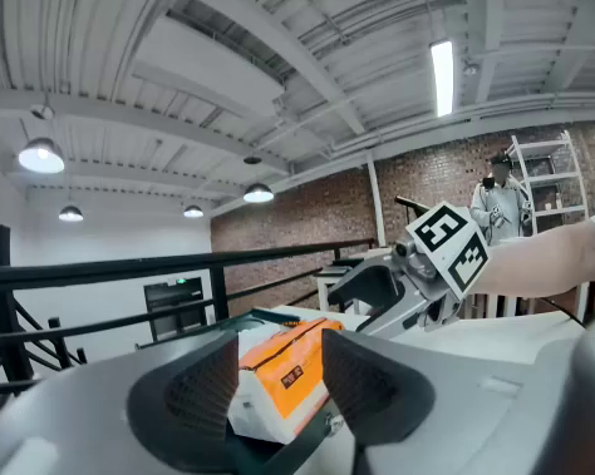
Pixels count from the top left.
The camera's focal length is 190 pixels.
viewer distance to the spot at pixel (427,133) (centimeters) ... 277
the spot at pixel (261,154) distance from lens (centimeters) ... 357
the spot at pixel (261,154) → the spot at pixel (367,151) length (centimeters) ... 204
